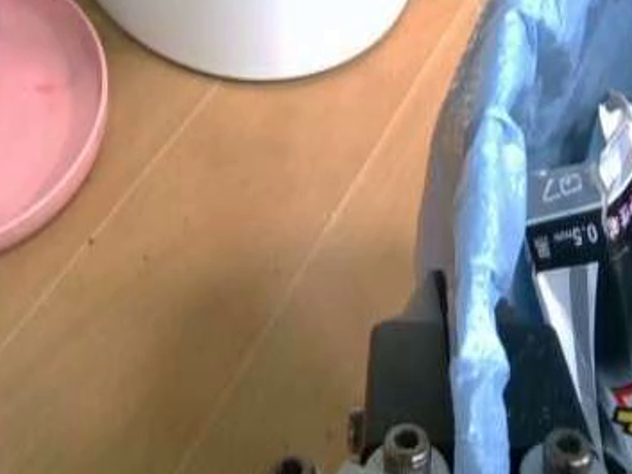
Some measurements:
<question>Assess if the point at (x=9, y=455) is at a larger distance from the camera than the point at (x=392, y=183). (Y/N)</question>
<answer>N</answer>
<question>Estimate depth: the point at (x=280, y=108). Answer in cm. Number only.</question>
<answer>54.6</answer>
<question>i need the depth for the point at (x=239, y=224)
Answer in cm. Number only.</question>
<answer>49.4</answer>
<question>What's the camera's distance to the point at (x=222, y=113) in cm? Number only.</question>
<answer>53.9</answer>
